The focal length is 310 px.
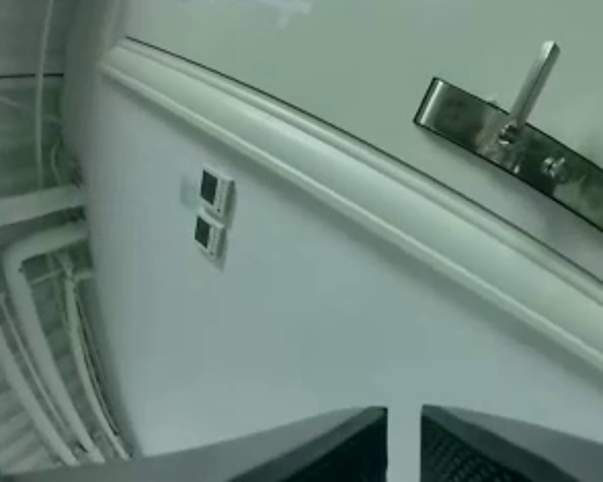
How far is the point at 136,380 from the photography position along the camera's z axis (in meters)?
1.433

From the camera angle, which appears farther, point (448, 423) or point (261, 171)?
point (261, 171)

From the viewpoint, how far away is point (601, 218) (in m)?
0.277

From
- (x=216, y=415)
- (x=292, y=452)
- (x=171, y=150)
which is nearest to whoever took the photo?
(x=292, y=452)

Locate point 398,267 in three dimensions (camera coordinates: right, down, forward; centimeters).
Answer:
(15.5, 4.3, 48.2)

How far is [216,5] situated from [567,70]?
0.640m

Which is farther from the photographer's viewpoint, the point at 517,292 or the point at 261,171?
the point at 261,171

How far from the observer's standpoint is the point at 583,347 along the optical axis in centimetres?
31.2

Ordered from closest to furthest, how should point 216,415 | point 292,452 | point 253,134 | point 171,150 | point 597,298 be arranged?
point 292,452, point 597,298, point 253,134, point 171,150, point 216,415

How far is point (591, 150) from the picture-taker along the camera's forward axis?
0.895 ft

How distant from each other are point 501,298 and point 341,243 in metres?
0.279

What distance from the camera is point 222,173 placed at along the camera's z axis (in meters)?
0.658

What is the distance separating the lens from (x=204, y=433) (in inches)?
46.18

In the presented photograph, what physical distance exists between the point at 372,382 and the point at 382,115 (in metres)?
0.499

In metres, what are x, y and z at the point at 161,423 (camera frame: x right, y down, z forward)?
(-0.760, 0.894, 1.467)

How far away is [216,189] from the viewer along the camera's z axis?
674 millimetres

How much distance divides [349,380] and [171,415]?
3.623ft

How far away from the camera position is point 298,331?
0.658 metres

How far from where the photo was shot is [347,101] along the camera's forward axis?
0.462 meters

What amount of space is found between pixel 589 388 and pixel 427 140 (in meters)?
0.496

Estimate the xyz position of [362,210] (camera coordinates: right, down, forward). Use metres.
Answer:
(0.091, -0.048, 0.471)

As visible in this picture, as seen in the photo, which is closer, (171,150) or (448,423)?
(448,423)

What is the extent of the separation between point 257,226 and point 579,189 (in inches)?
22.21
